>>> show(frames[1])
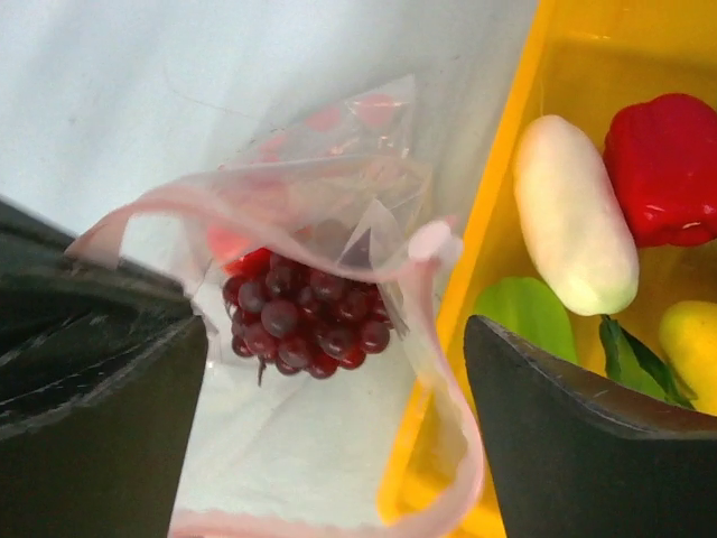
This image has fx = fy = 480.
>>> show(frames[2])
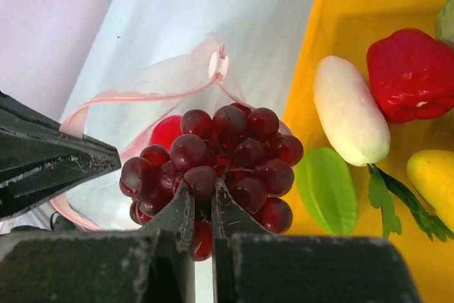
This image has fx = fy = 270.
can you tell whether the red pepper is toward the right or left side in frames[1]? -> right
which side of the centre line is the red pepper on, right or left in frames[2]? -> right
